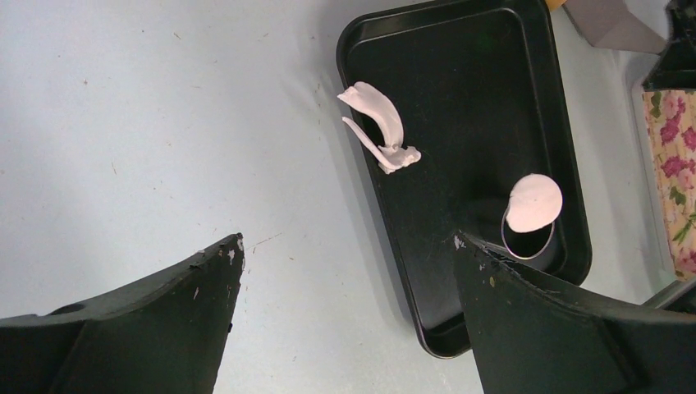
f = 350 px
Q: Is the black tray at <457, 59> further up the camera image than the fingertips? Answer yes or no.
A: Yes
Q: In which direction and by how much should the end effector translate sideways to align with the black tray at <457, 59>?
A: Right 113 mm
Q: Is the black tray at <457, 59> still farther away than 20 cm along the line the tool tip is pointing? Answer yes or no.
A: Yes
